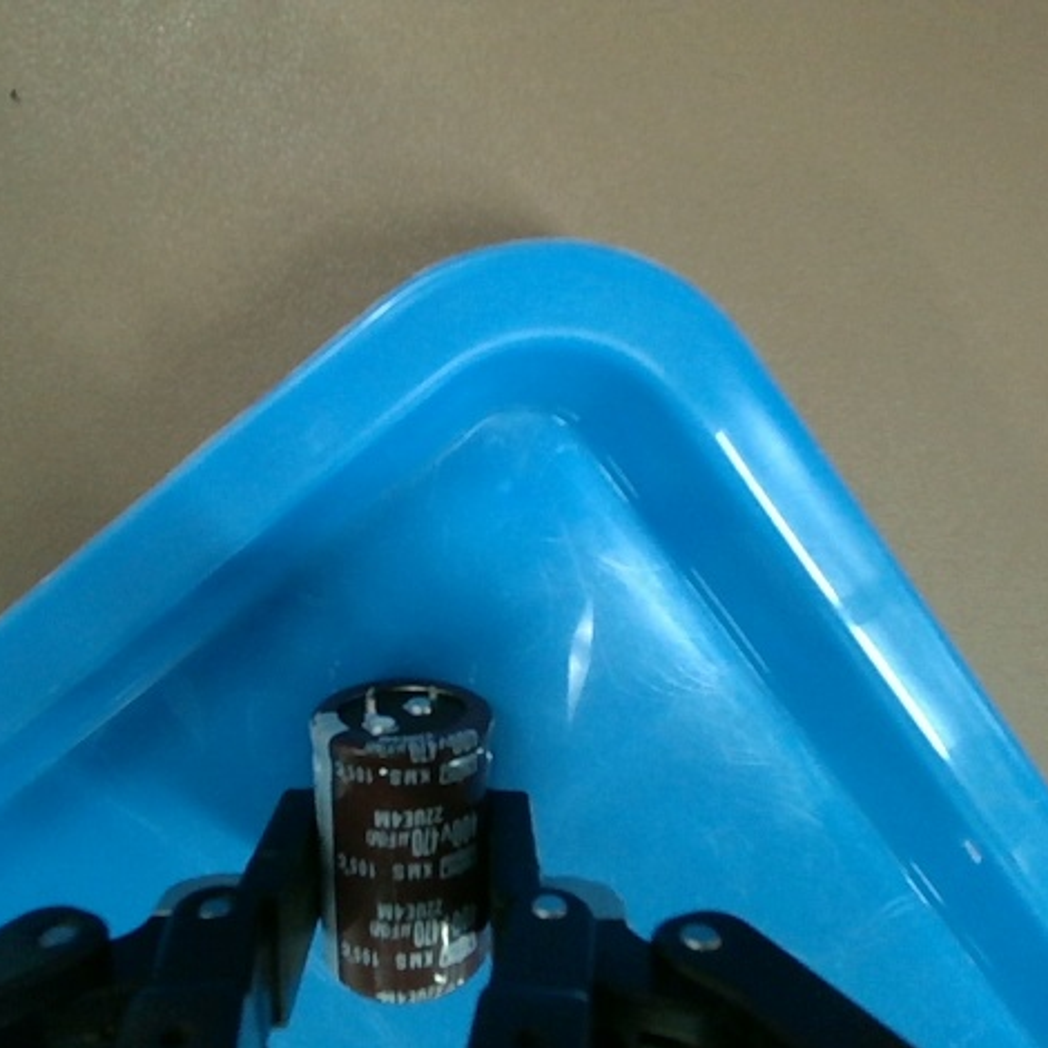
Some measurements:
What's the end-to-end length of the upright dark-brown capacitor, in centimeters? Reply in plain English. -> At its longest, the upright dark-brown capacitor measures roughly 5.2 cm.
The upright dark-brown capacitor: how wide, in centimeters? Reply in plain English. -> The true width of the upright dark-brown capacitor is 2.7 cm.
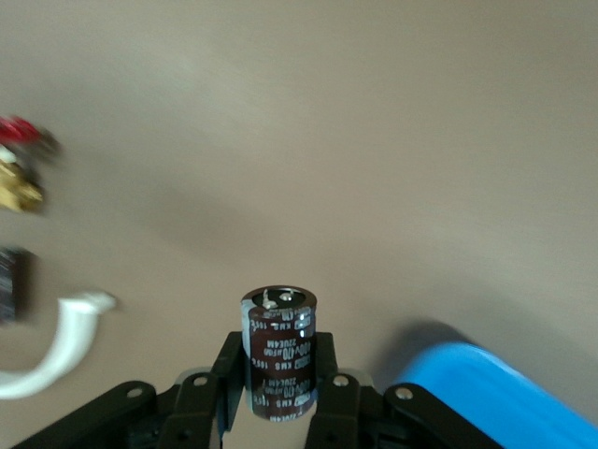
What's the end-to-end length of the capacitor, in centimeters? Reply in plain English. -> At its longest, the capacitor measures roughly 5.4 cm.
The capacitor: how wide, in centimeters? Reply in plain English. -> The true width of the capacitor is 2.8 cm.
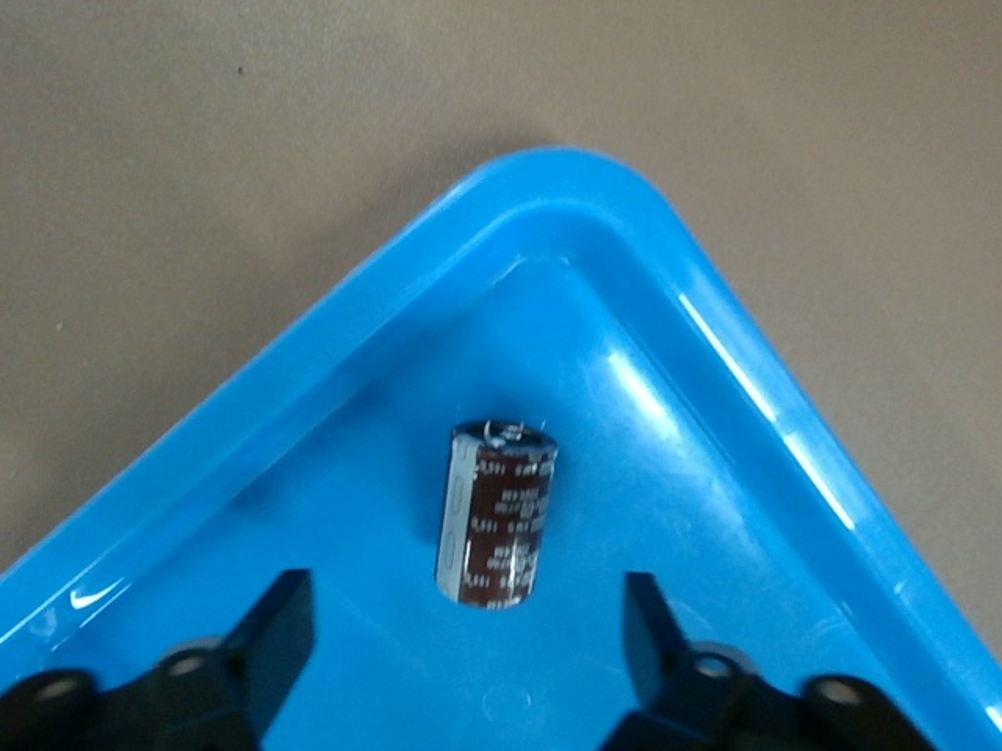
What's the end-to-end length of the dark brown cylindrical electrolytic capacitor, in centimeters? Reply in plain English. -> At its longest, the dark brown cylindrical electrolytic capacitor measures roughly 5.2 cm.
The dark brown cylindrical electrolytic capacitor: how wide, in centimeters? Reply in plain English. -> The true width of the dark brown cylindrical electrolytic capacitor is 2.7 cm.
